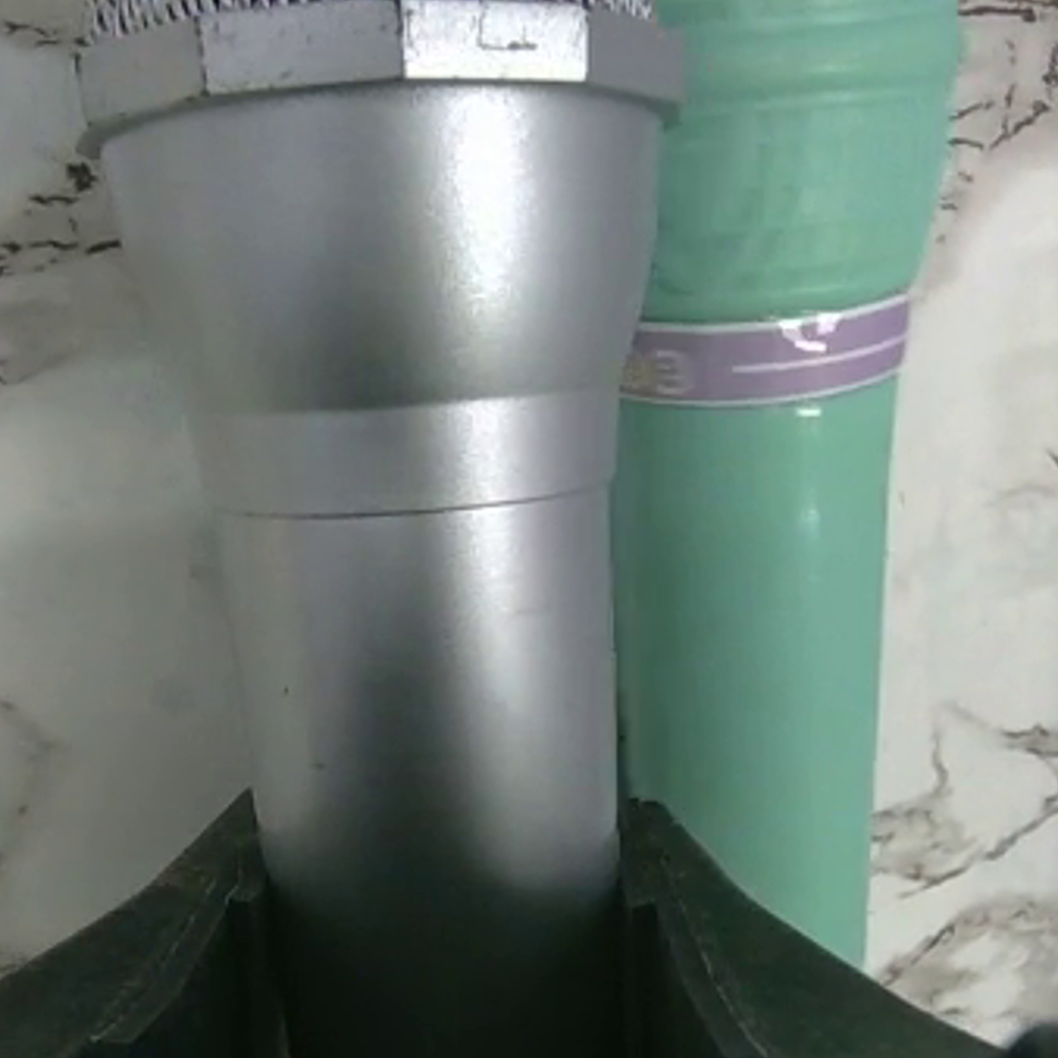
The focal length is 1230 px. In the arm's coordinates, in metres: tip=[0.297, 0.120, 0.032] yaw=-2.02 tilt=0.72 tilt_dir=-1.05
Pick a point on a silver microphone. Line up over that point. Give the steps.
Silver microphone: pixel (377, 120)
Spot straight below the gripper: (405, 775)
Gap right in the picture ~ -0.024 m
Gap up in the picture ~ 0.073 m
Picture right, in the arm's axes = (cos(yaw), sin(yaw)) = (cos(-2.02), sin(-2.02)) = (-0.434, -0.901)
Picture up, in the arm's axes = (-sin(yaw), cos(yaw)) = (0.901, -0.434)
Move = gap right * picture right + gap up * picture up = -0.024 * (-0.434, -0.901) + 0.073 * (0.901, -0.434) = (0.076, -0.010) m
New position = tip + move = (0.297, 0.120) + (0.076, -0.010) = (0.373, 0.110) m
Distance to move = sqrt(0.076**2 + (-0.010)**2) = 0.077 m
Lined up to begin with (within 0.02 m)? 0.077 >= 0.02, so no
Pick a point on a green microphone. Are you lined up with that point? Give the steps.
Green microphone: pixel (802, 161)
Spot straight below the gripper: (405, 775)
Gap right in the picture ~ 0.027 m
Gap up in the picture ~ 0.074 m
Picture right, in the arm's axes = (cos(yaw), sin(yaw)) = (cos(-2.02), sin(-2.02)) = (-0.434, -0.901)
Picture up, in the arm's axes = (-sin(yaw), cos(yaw)) = (0.901, -0.434)
Move = gap right * picture right + gap up * picture up = 0.027 * (-0.434, -0.901) + 0.074 * (0.901, -0.434) = (0.055, -0.056) m
New position = tip + move = (0.297, 0.120) + (0.055, -0.056) = (0.352, 0.064) m
Distance to move = sqrt(0.055**2 + (-0.056)**2) = 0.078 m
Lined up (within 0.02 m)? 0.078 >= 0.02, so no
